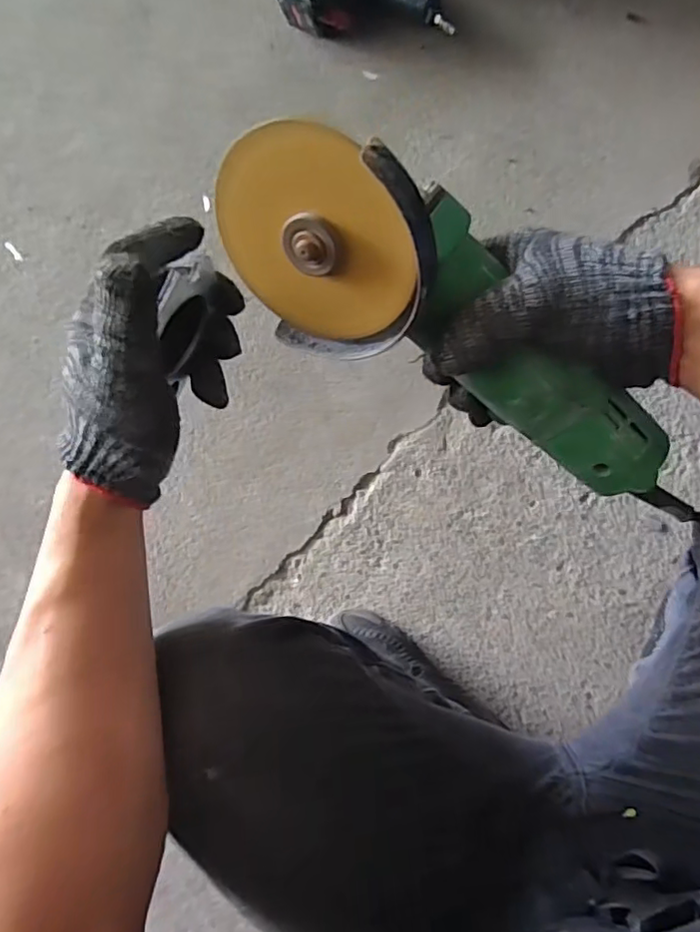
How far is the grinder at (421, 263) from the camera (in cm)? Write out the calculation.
Opposite edges: (215, 220), (670, 442)
Physical size ≈ 28.3 cm
Size in pixels = √((670 − 215)² + (442 − 220)²) = 506 px
Focal length ≈ 580 px
Depth = focal length × physical size / size in pixels = 580 × 28.3 / 506 = 32.4 cm
